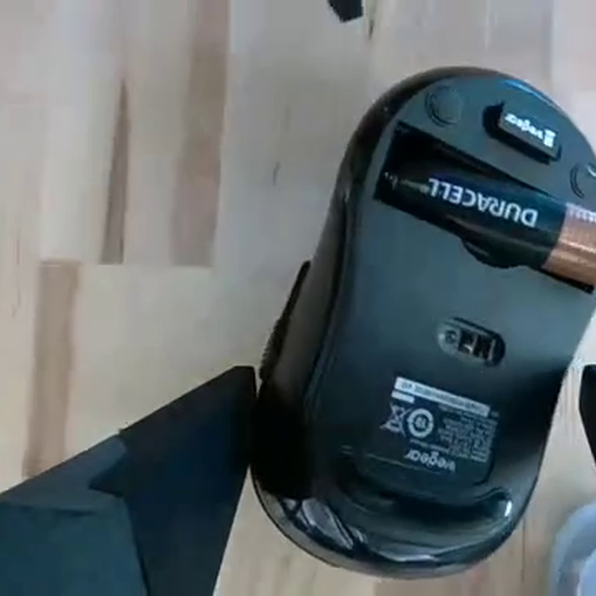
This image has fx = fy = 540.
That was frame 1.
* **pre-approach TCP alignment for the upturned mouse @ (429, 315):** 0.002 metres to the left and 0.021 metres up
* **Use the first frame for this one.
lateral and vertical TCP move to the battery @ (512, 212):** 0.013 metres to the right and 0.037 metres up
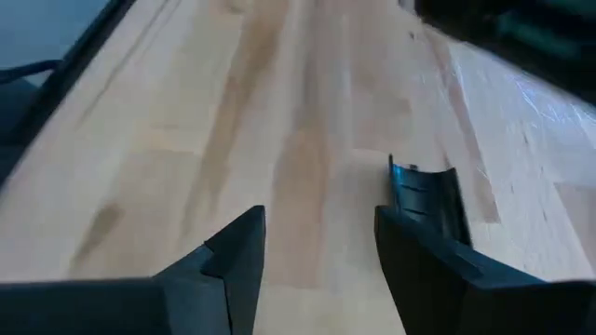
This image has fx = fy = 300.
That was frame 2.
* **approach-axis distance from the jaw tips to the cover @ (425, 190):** 0.063 metres
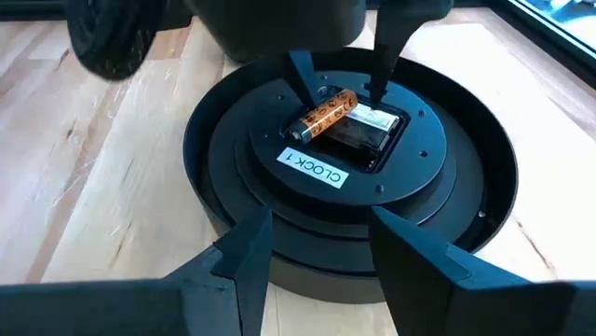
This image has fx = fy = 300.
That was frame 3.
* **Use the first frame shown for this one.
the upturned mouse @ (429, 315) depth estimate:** 0.092 metres
